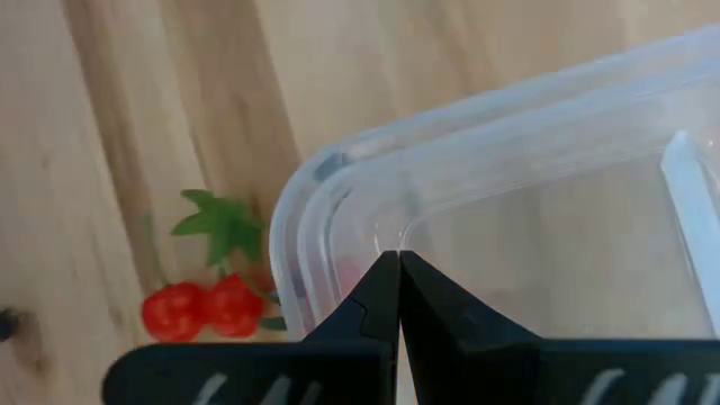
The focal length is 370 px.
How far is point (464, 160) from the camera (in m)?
0.142
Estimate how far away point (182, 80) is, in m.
0.157
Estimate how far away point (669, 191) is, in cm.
13.4
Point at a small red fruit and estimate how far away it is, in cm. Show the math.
Pixel: (173, 314)
Opposite edges: (142, 312), (204, 312)
Size in pixels = 204 - 142 = 62 px
Actual size ≈ 2.5 cm
Distance = focal length × actual size / size in pixels = 370 × 2.5 / 62 = 14.9 cm
